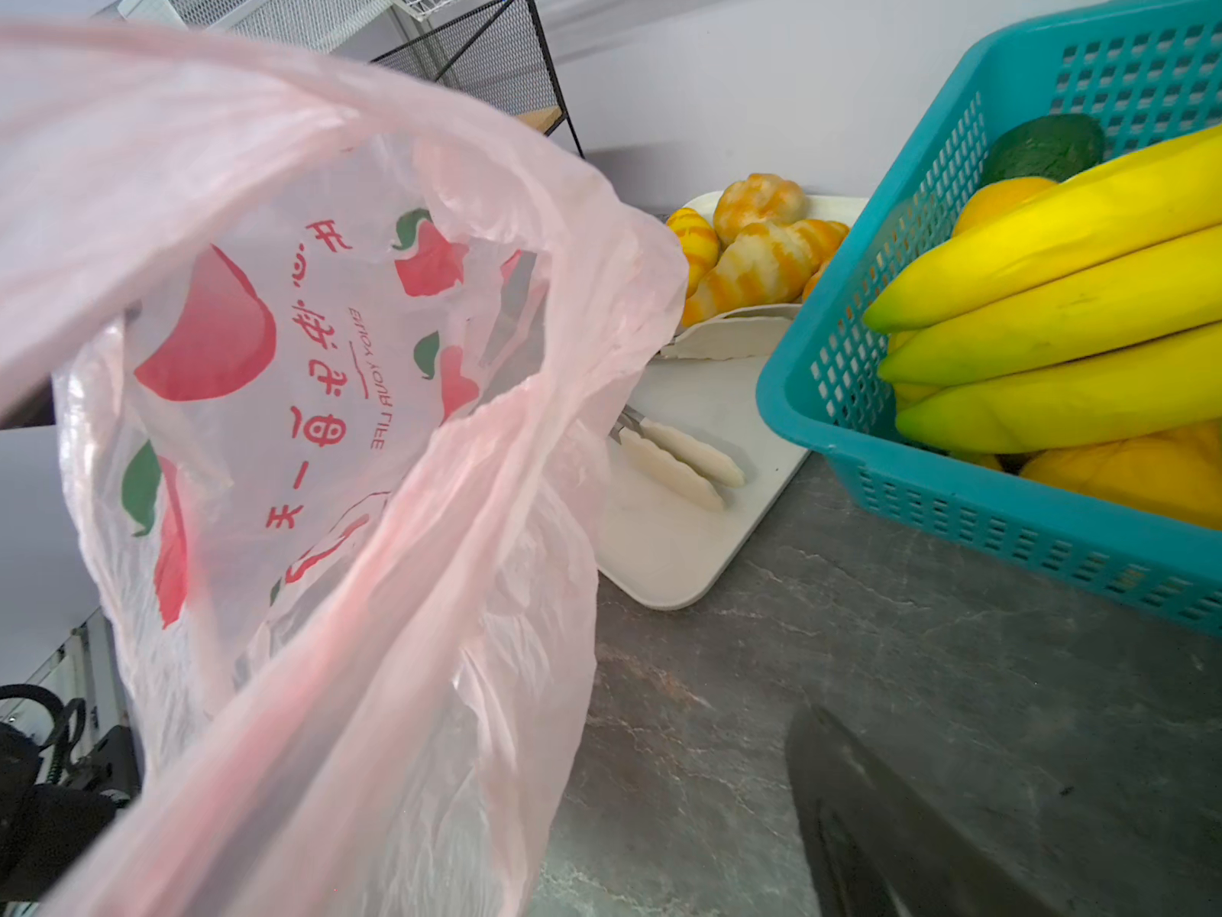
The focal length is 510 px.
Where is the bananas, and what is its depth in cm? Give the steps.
Pixel: (1087, 319)
Edges: (1077, 273), (1101, 352)
Apparent size = √((1101 − 1077)² + (352 − 273)²) = 83 px
Physical size ≈ 3.1 cm
Depth = focal length × physical size / apparent size = 510 × 3.1 / 83 = 19.0 cm
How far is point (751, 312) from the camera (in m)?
0.40
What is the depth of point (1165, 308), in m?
0.19
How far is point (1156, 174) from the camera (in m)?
0.19
